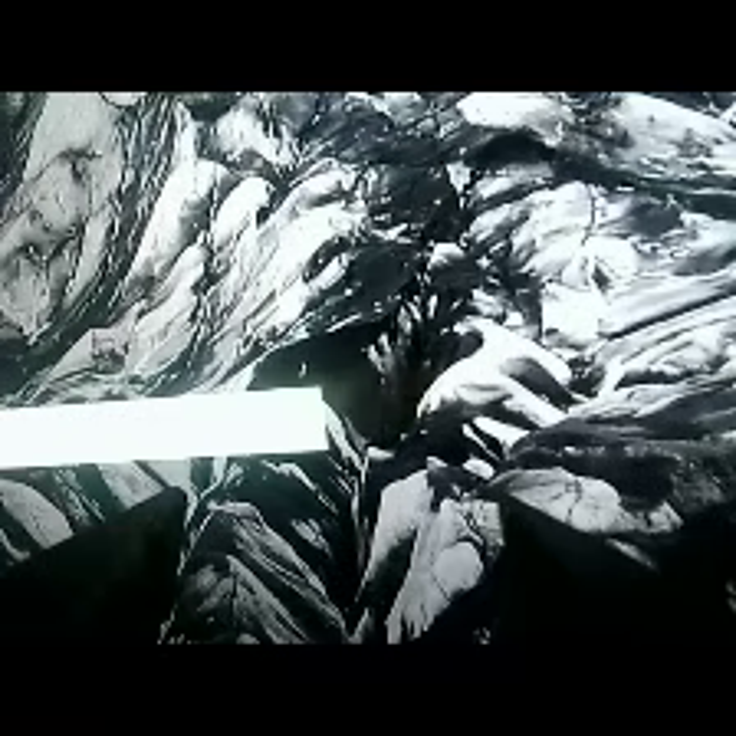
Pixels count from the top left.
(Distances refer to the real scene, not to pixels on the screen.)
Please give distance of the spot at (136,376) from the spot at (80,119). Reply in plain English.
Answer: 10.2 centimetres or so.
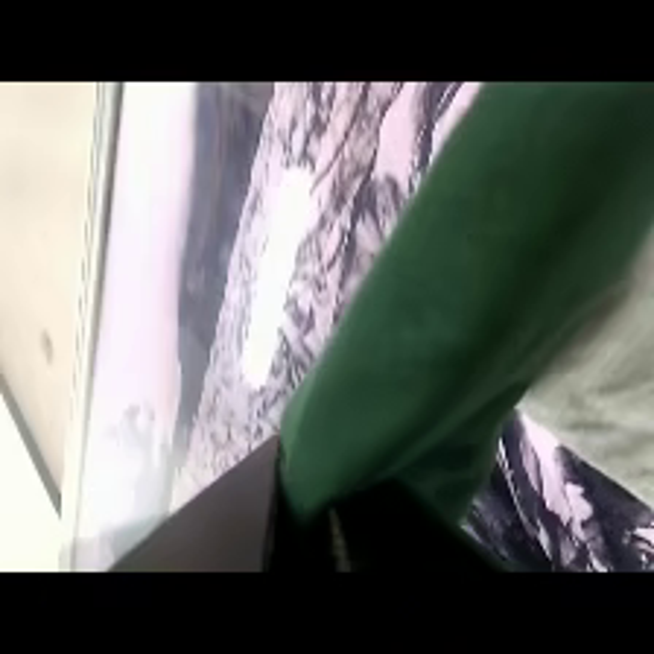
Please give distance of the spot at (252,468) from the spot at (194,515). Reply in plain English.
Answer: 2.6 centimetres or so.
